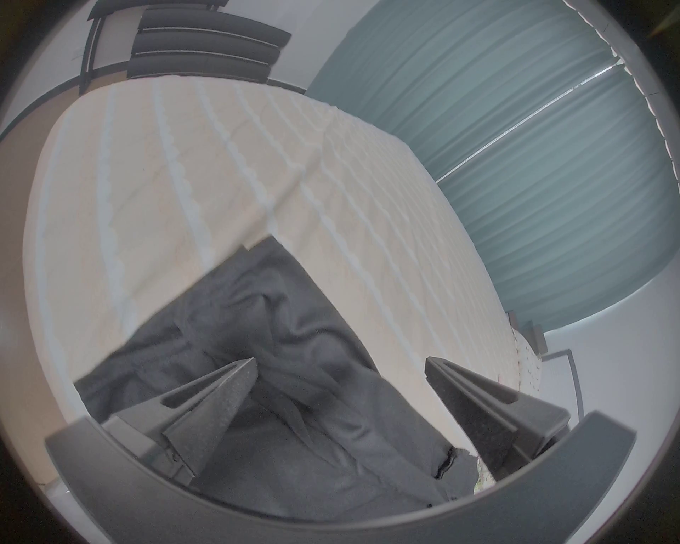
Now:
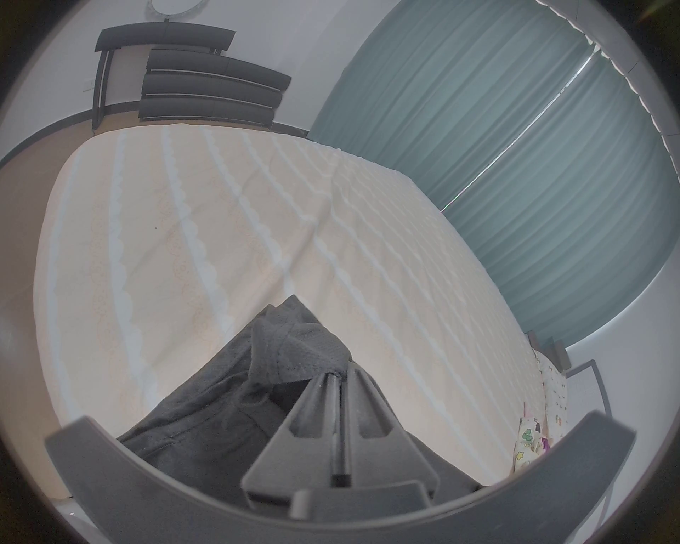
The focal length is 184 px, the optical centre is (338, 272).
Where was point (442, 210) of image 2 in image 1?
[436, 181]
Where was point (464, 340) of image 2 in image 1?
[445, 303]
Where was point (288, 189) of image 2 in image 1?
[278, 138]
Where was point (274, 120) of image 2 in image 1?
[270, 77]
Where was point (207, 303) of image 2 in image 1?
[190, 236]
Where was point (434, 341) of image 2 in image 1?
[415, 298]
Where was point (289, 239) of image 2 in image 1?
[276, 183]
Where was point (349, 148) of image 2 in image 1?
[347, 111]
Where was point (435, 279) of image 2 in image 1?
[421, 241]
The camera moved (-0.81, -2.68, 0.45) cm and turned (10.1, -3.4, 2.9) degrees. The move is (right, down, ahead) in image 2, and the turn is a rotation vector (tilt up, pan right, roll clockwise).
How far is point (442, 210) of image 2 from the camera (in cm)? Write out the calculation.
Match in image 1: (436, 181)
Lens distortion: too large to triangulate
Depth by eye ~ 128.5 cm
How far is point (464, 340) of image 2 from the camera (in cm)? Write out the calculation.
Match in image 1: (445, 303)
Lens distortion: too large to triangulate
Depth by eye ~ 32.4 cm
